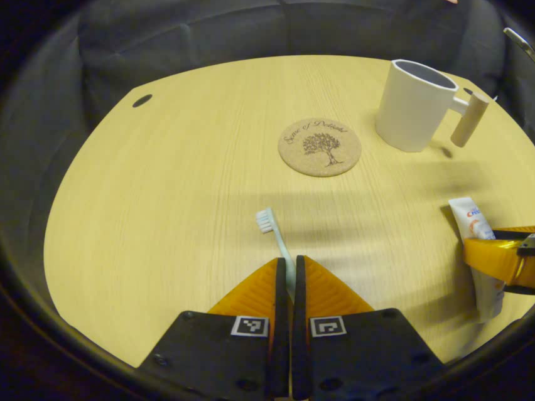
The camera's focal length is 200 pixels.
### What would you say the width of the round cork coaster is? Use mm. Format: JSON
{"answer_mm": 98}

### At what distance from the camera does the slim toothbrush appear? Use mm. Format: JSON
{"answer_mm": 176}

### Now find how far the round cork coaster at pixel x=319, y=144 is from the white cup at pixel x=420, y=91. Use mm. Format: JSON
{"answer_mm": 136}

### How far is the white cup from me, looking through this camera? Use mm. Format: JSON
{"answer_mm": 154}

### Depth to the round cork coaster, please. Use mm. Format: JSON
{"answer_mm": 228}

